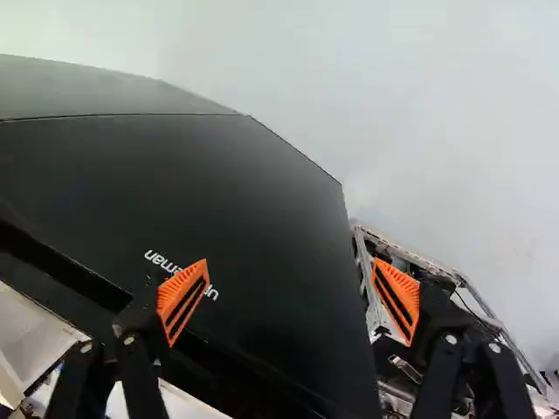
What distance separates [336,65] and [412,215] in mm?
625

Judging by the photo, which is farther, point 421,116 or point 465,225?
point 465,225

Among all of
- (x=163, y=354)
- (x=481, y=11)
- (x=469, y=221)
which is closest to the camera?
(x=163, y=354)

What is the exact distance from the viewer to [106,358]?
0.102 metres

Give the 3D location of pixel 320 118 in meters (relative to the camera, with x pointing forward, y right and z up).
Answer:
(0.763, 0.120, 0.366)

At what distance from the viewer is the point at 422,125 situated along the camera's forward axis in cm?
72.0

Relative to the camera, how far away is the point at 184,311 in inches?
5.70

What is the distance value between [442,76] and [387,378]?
0.905 metres

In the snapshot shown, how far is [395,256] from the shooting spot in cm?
88.3

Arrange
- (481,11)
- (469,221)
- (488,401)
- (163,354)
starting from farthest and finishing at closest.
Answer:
(469,221) → (481,11) → (163,354) → (488,401)

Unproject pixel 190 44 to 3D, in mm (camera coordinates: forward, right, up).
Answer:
(738, -349, 623)

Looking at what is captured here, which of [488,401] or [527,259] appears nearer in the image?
[488,401]

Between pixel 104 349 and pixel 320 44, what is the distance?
878 millimetres

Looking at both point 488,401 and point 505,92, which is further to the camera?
point 505,92

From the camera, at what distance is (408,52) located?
649mm

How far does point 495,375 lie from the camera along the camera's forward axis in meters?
0.086

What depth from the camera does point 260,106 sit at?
0.783 meters

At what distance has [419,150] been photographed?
2.460 ft

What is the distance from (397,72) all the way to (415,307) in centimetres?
81.7

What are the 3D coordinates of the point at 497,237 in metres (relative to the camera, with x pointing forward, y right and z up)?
(0.816, 0.834, -0.078)

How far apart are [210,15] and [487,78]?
3.053 feet

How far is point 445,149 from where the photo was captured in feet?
2.413

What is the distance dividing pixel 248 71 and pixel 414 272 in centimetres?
101.7
